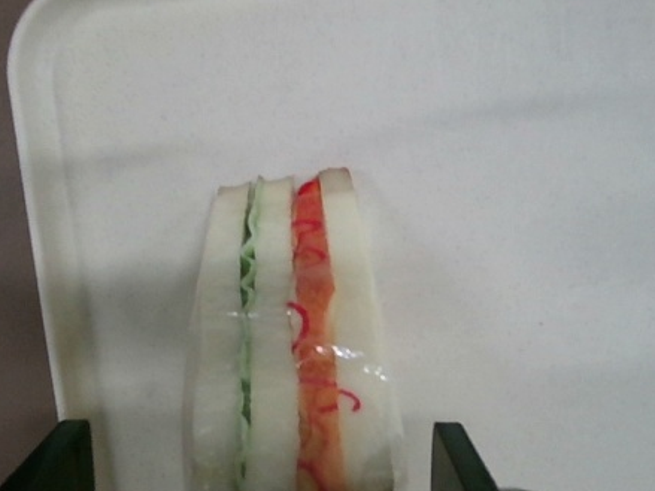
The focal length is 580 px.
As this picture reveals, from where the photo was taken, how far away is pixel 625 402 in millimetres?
217

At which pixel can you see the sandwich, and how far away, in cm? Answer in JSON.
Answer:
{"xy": [299, 405], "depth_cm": 14.8}

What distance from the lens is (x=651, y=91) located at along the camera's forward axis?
0.685ft

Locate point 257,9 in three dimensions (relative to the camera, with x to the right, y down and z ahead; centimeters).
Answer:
(-2.5, -8.2, 20.1)

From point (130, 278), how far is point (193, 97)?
0.224ft

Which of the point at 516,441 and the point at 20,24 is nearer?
the point at 20,24

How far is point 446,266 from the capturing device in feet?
0.69

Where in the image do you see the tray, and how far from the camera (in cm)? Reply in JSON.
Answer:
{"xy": [545, 106], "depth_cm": 20.7}

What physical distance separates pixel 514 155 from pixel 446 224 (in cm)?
3.4

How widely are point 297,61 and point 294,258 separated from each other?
0.07m

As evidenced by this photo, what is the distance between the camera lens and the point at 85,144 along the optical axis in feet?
0.66

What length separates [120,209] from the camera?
204 mm

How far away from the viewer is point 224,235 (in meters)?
0.19

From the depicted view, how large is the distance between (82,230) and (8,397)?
0.229ft

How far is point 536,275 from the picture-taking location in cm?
21.2

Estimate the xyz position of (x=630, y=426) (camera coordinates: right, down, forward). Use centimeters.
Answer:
(11.3, 6.7, 21.7)

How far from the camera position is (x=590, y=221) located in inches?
8.31
